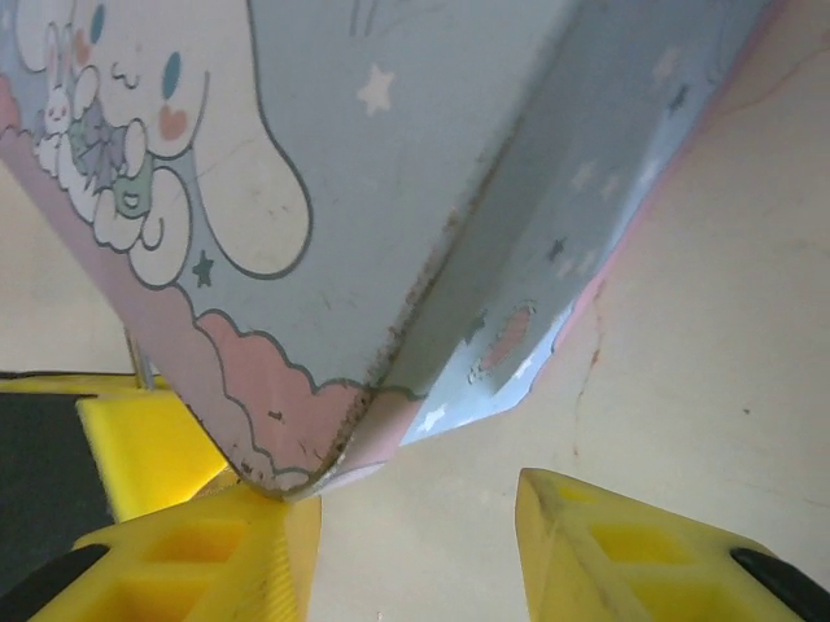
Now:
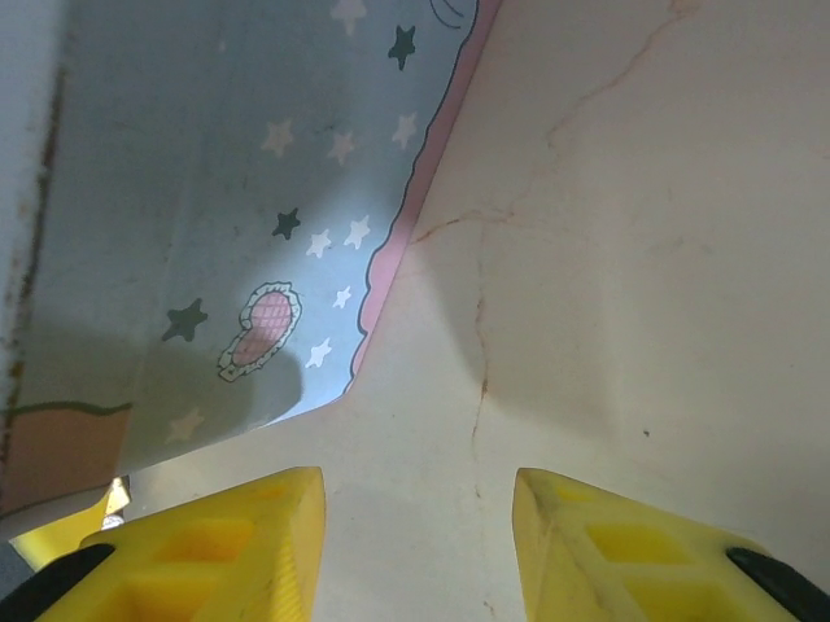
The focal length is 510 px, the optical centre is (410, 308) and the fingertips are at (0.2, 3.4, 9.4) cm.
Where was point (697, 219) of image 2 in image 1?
[820, 226]
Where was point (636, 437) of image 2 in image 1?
[736, 414]
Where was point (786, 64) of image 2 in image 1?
out of view
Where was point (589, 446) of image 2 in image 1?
[689, 419]
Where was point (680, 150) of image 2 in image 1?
[811, 165]
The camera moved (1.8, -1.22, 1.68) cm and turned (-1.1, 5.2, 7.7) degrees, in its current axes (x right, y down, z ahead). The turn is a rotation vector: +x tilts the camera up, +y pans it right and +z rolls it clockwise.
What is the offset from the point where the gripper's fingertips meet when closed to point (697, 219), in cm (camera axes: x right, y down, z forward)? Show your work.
In image 1: (820, 226)
Lens distortion: small
Corrected for the turn = (820, 226) rotated by (1.1, -5.2, -7.7) degrees = (736, 173)
Disparity in y = 173 - 219 = -46 px
Pixels from centre = 173 - 308 = -135 px
Depth = (focal length * move down - pixels from centre * move ahead) / disparity = (510 * (-1.22) - (-135) * 1.68) / (-46) = (-622.2 - (-226.8)) / (-46) = -395.4 / (-46) = 8.6 cm
Right of the camera = (x - centre x) * depth / focal length = (697 - 410) * 8.6 / 510 = 4.8 cm
Down from the camera = (y - centre y) * depth / focal length = (219 - 308) * 8.6 / 510 = -1.5 cm
From the fingertips = (right, down, depth) - fingertips = (4.8, -1.5, 8.6) - (0.2, 3.4, 9.4) = (4.6, -4.9, -0.8) cm
Between the fingers? no
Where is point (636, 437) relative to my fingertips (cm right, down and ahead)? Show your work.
In image 1: (736, 414)
Lens distortion: small
Corrected for the turn = (736, 414) rotated by (1.1, -5.2, -7.7) degrees = (683, 360)
Disparity in y = 360 - 437 = -77 px
Pixels from centre = 360 - 308 = 52 px
Depth = (focal length * move down - pixels from centre * move ahead) / disparity = (510 * (-1.22) - 52 * 1.68) / (-77) = (-622.2 - 87.36) / (-77) = -709.56 / (-77) = 9.2 cm
Right of the camera = (x - centre x) * depth / focal length = (636 - 410) * 9.2 / 510 = 4.1 cm
Down from the camera = (y - centre y) * depth / focal length = (437 - 308) * 9.2 / 510 = 2.3 cm
From the fingertips = (right, down, depth) - fingertips = (4.1, 2.3, 9.2) - (0.2, 3.4, 9.4) = (3.9, -1.1, -0.2) cm
Between the fingers? maybe
